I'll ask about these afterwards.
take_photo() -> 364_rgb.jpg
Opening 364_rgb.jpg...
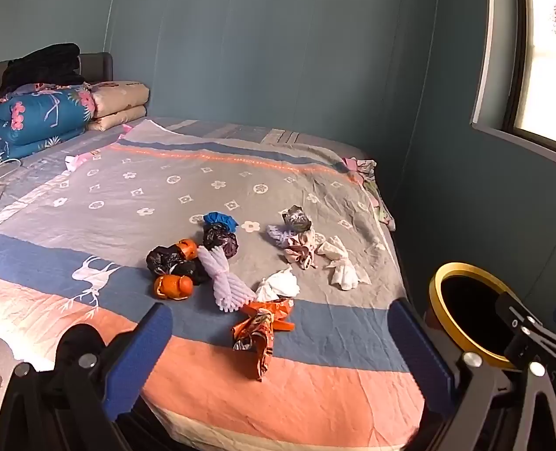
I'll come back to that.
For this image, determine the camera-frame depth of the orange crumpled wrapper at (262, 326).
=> ~331 millimetres.
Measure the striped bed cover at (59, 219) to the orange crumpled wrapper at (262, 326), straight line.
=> ~617 millimetres.
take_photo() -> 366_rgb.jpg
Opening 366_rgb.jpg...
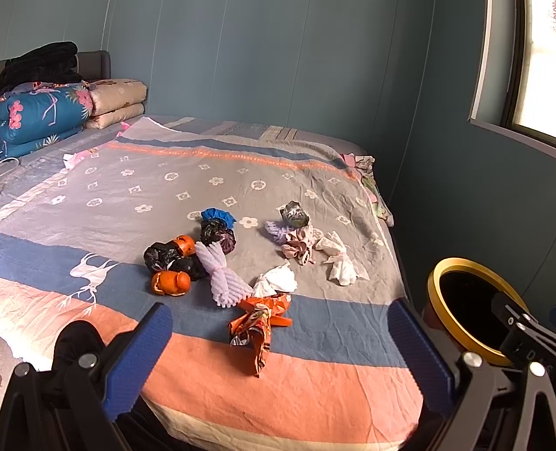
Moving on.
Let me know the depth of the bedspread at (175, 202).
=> ~691 millimetres.
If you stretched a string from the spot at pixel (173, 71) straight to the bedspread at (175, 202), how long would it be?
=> ~1699 millimetres.
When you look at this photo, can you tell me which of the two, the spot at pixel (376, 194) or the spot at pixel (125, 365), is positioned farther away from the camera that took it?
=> The spot at pixel (376, 194).
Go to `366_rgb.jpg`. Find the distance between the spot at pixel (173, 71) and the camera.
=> ~1784 millimetres.
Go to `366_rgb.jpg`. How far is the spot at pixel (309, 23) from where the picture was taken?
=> ~1458 millimetres.
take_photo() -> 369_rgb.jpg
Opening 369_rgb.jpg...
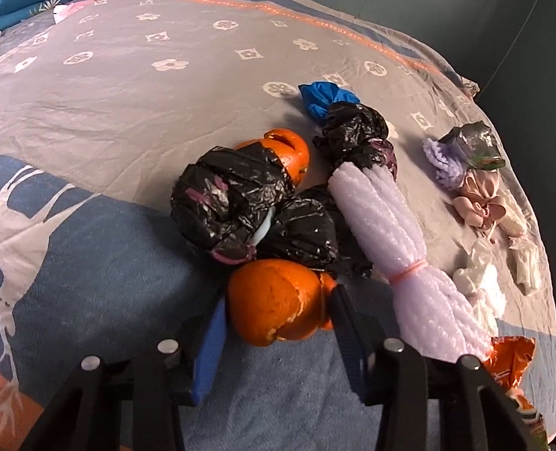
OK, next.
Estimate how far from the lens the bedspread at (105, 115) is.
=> ~196 millimetres.
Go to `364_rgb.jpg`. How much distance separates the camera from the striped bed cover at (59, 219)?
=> ~543 millimetres.
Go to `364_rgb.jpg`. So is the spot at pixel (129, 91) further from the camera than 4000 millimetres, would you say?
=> Nope.
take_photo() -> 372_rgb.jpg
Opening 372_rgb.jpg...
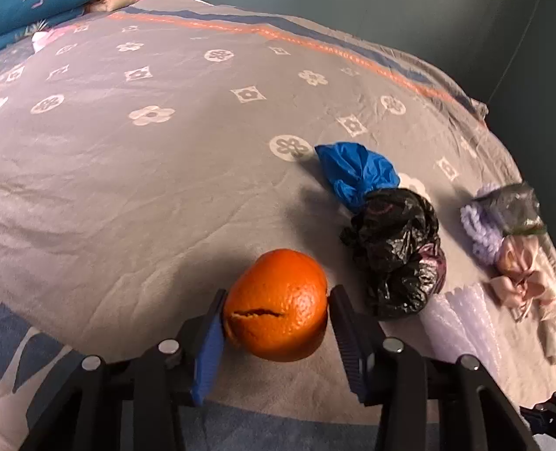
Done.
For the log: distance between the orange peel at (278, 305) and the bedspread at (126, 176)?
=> ~157 millimetres.
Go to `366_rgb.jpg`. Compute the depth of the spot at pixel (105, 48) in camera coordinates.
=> ~1720 millimetres.
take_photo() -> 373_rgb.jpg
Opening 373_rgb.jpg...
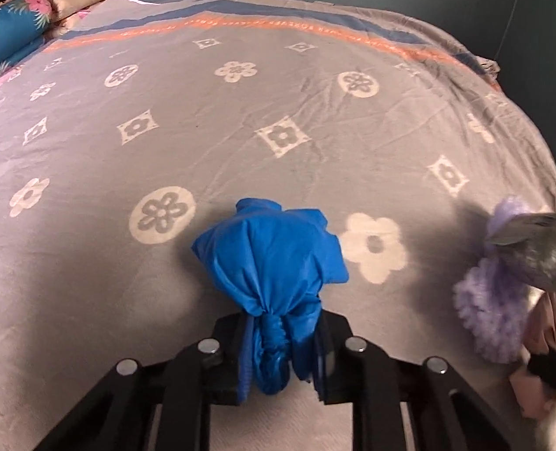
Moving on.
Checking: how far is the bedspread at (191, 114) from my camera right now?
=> ~218 millimetres.
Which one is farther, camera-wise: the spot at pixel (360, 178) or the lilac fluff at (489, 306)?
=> The spot at pixel (360, 178).
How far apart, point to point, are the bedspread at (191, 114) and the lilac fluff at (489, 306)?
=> ~265 millimetres.
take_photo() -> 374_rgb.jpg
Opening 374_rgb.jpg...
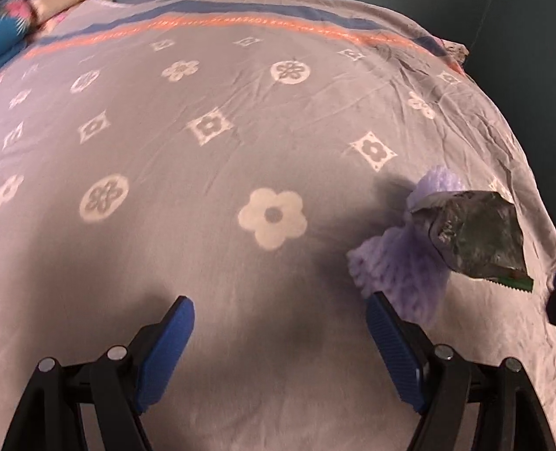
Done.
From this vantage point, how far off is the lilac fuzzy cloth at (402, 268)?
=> ~136 millimetres.
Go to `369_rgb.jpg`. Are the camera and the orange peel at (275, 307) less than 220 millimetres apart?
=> Yep.
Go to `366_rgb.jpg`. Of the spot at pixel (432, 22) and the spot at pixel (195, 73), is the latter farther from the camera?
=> Yep.
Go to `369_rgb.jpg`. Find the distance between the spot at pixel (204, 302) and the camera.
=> ~130 millimetres.
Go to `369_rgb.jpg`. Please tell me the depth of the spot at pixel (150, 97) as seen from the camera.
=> ~229 millimetres.
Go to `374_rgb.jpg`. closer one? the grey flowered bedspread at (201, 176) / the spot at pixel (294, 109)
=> The grey flowered bedspread at (201, 176).
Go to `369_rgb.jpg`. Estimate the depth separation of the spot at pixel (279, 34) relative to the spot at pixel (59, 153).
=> ~256 millimetres.
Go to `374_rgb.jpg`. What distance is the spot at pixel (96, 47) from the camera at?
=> ~334 millimetres.
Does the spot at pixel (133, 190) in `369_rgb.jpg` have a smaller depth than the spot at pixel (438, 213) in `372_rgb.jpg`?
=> Yep.
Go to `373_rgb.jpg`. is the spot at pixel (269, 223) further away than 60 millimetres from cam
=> Yep.
